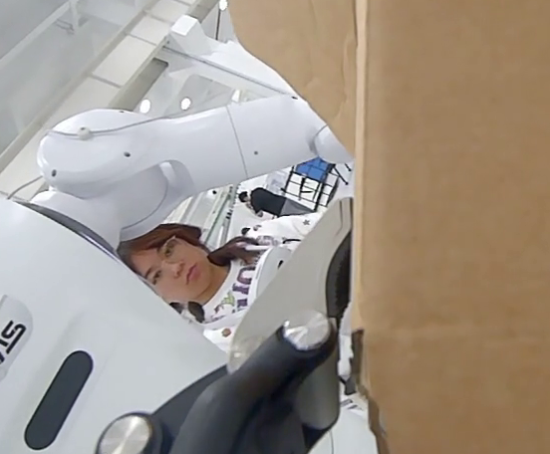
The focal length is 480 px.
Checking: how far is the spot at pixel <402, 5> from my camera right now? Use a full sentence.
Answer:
The photo places the spot at pixel <402, 5> at a depth of 8.9 centimeters.
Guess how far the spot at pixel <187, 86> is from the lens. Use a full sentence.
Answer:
The camera sees the spot at pixel <187, 86> at a depth of 582.2 centimeters.
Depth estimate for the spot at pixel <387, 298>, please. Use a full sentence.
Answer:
In this image, the depth of the spot at pixel <387, 298> is roughly 6.3 centimeters.
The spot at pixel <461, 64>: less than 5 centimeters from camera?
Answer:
no
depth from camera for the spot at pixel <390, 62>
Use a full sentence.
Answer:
From where the picture was taken, the spot at pixel <390, 62> is about 8.3 centimeters away.
